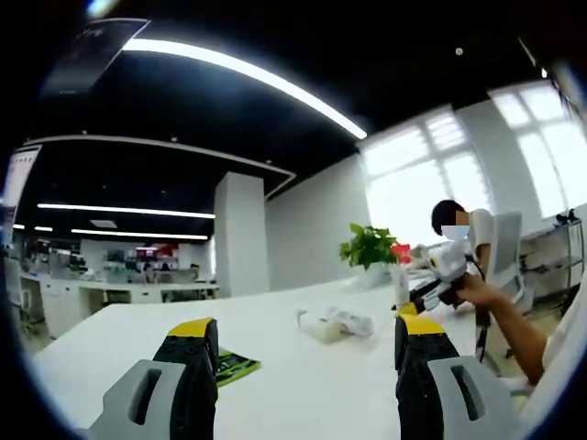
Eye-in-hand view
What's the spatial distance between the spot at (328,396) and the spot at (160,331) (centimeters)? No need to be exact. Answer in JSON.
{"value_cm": 47}
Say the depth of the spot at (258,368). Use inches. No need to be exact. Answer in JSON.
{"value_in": 9}
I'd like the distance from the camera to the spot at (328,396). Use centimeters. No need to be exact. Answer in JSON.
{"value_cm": 16}
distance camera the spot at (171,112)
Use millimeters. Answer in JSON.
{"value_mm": 1672}
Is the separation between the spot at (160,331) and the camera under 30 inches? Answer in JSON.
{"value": true}
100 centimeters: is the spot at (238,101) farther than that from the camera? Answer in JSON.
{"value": true}
